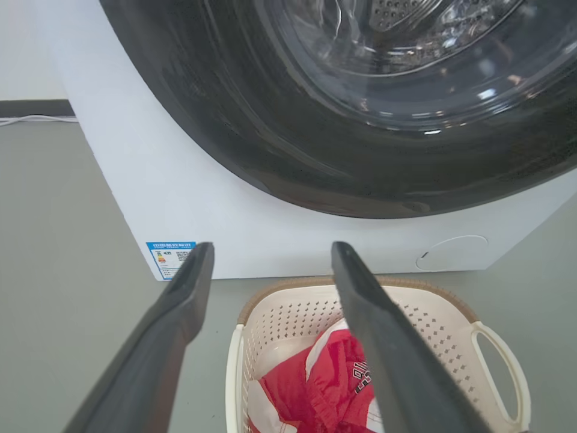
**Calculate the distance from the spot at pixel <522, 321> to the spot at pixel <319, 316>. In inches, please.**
About 15.1 inches, straight-line.

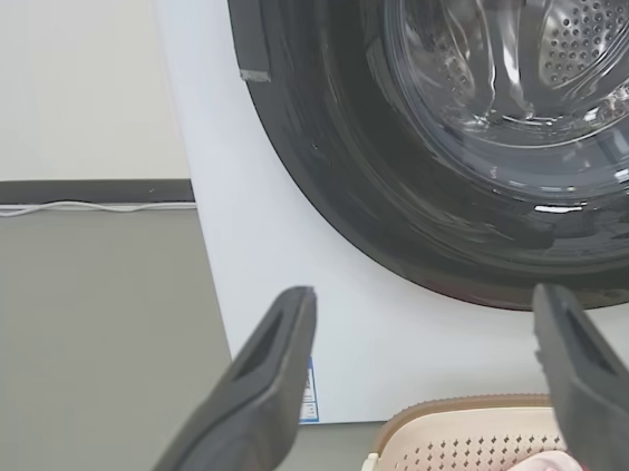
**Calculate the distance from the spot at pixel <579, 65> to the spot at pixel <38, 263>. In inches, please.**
About 35.9 inches, straight-line.

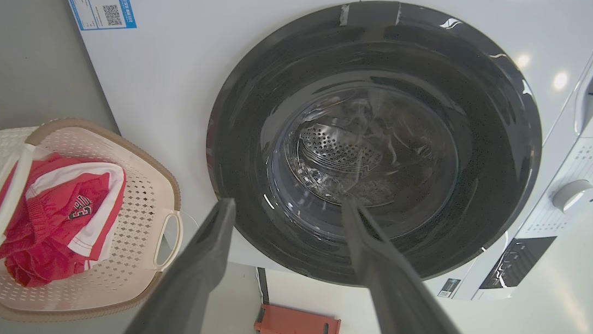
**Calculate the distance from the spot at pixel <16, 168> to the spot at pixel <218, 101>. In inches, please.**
About 9.5 inches, straight-line.

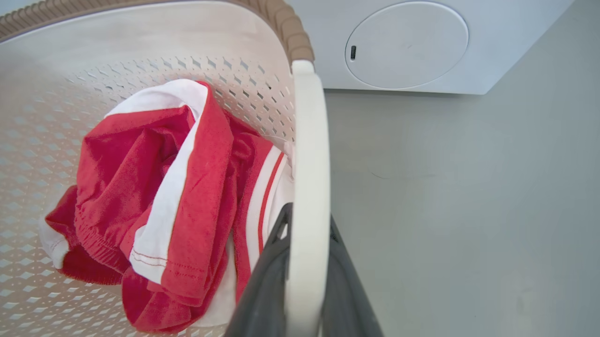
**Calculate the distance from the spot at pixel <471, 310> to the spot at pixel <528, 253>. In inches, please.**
About 2.7 inches, straight-line.

